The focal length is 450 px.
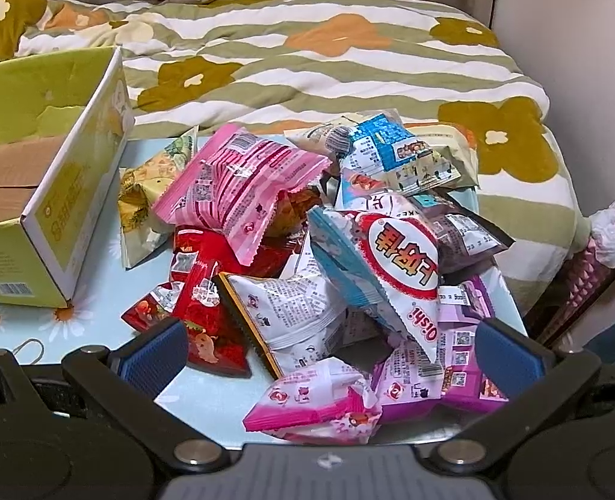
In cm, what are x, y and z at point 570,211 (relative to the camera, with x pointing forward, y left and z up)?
(72.2, -48.3, 6.4)

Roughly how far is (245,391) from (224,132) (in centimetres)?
23.3

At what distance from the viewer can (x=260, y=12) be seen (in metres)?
1.145

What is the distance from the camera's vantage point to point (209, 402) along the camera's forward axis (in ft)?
1.116

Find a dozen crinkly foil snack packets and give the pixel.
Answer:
(322, 279)

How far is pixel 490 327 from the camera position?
11.7 cm

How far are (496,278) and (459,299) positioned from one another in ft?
0.244

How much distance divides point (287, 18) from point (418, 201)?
986 millimetres

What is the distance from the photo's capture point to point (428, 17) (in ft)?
3.752

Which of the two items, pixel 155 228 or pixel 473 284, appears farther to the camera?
pixel 155 228

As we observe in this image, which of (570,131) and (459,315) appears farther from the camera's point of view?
(570,131)

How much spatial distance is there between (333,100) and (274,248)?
0.641 m

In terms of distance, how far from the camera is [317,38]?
3.513ft

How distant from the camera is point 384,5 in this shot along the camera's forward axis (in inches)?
47.64

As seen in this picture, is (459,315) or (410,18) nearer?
(459,315)

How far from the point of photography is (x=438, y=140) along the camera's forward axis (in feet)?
1.472

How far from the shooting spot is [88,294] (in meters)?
0.404

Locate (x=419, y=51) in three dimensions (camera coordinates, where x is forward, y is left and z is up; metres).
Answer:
(1.041, -0.284, 0.506)
